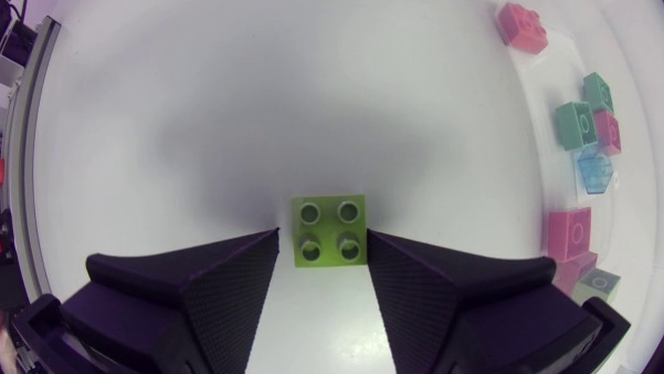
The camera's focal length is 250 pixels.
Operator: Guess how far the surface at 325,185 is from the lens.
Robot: It's about 12.5 centimeters away.
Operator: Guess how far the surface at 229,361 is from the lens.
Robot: It's about 7.0 centimeters away.
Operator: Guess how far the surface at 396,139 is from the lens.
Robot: It's about 12.7 centimeters away.
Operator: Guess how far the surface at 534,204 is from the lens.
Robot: It's about 12.6 centimeters away.
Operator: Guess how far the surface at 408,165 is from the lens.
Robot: It's about 12.6 centimeters away.
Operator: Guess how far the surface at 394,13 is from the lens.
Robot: It's about 13.1 centimeters away.
